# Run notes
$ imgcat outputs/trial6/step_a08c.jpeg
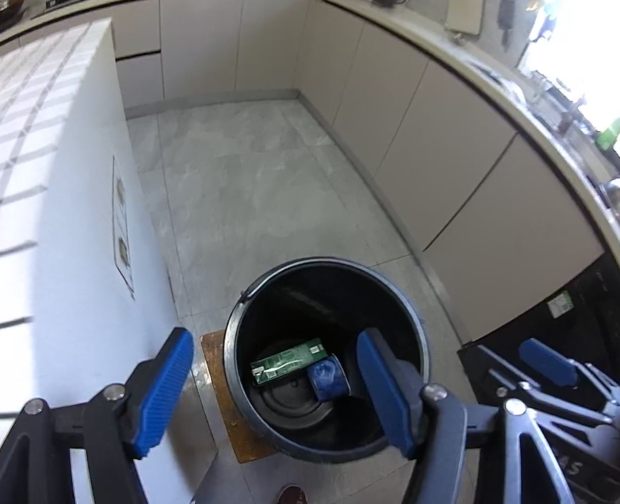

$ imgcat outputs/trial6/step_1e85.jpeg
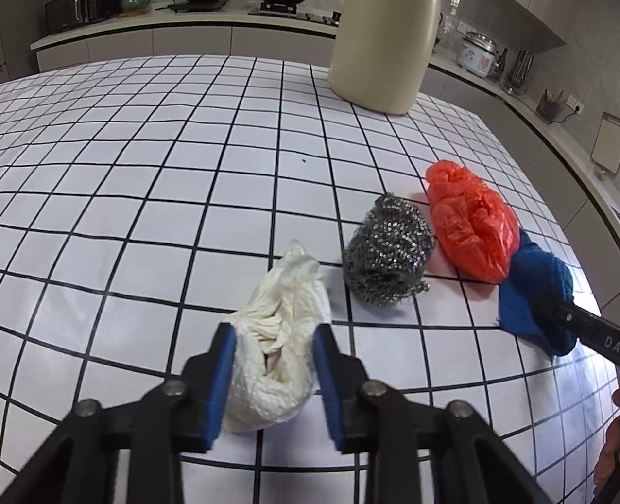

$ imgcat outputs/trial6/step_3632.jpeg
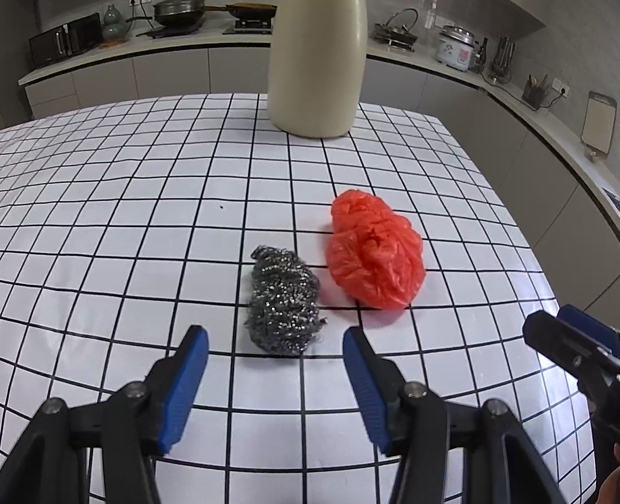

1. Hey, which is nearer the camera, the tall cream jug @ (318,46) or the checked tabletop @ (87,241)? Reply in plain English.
The checked tabletop is in front.
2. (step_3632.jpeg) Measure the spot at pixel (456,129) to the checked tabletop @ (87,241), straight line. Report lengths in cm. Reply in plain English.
Best guess: 205.2 cm.
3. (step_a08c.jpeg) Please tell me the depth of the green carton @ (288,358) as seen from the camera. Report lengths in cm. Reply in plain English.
Looks like 47.6 cm.
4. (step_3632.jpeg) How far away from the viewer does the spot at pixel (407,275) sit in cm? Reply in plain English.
20.5 cm or so.
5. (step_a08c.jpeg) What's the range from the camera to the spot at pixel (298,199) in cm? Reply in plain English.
It's 137.6 cm away.
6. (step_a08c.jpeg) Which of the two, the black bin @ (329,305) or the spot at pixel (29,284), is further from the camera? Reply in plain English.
The black bin @ (329,305).
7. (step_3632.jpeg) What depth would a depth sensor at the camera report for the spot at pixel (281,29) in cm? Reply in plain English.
I'd estimate 28.7 cm.
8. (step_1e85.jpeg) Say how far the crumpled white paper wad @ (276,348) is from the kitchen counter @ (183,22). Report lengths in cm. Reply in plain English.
169.0 cm or so.
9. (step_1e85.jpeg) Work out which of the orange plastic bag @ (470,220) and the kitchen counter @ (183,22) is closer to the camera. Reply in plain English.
The orange plastic bag, it seems.
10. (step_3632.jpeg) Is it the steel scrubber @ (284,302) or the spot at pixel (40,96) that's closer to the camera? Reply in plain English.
Should be the steel scrubber @ (284,302).
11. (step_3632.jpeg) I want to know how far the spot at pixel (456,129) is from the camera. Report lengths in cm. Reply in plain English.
168.1 cm or so.
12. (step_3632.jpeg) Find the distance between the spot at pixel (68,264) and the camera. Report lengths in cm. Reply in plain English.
The camera is 20.2 cm from the spot at pixel (68,264).
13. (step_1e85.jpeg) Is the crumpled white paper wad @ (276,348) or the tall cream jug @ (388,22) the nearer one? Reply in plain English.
The crumpled white paper wad is the nearer one.
